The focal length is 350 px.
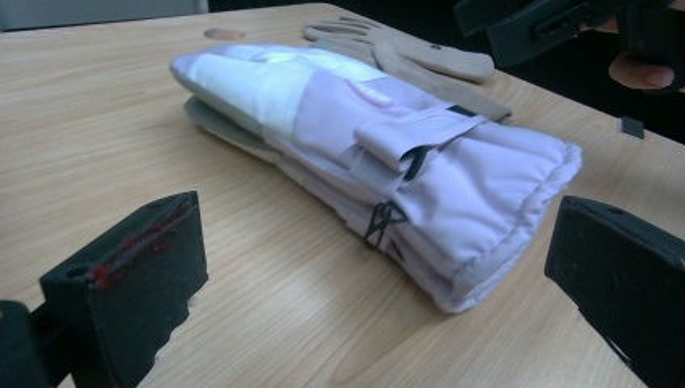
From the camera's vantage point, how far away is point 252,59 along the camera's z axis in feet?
0.720

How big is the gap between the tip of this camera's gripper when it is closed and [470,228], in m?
0.049

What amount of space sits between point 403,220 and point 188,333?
0.105m

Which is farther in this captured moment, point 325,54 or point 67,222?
point 325,54

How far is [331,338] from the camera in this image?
158 millimetres

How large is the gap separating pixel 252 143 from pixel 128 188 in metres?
0.080

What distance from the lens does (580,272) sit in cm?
7.9

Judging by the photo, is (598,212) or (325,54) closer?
(598,212)

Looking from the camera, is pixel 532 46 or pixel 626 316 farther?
pixel 532 46

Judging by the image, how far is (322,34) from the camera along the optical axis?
1.471 ft

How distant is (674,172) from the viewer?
12.23 inches

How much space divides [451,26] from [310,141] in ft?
1.663

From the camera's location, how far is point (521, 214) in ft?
0.458

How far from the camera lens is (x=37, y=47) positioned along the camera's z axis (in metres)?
0.344

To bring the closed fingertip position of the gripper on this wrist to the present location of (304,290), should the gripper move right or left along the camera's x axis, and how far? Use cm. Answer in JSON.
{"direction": "left", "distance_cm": 2.9}

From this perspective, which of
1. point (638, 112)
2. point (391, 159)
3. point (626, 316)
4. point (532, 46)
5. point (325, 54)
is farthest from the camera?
point (638, 112)

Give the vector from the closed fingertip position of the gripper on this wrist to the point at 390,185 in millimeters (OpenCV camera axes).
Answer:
(11, -12, 42)

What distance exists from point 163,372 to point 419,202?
0.407 feet

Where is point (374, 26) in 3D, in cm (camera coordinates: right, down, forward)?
(4.3, -23.0, 47.9)

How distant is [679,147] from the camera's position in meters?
0.348

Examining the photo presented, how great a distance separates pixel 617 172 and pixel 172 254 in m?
0.356

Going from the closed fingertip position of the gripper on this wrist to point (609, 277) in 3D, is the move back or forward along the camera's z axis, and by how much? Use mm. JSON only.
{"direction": "back", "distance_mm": 41}

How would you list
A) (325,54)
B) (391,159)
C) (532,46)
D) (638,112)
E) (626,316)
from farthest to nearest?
1. (638,112)
2. (325,54)
3. (532,46)
4. (391,159)
5. (626,316)

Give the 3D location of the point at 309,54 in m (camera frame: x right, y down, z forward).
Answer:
(-0.022, -0.093, 0.232)

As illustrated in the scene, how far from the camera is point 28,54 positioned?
1.079ft

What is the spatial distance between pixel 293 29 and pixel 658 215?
44.7 centimetres

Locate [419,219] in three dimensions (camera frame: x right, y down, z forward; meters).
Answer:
(0.032, 0.010, 0.148)
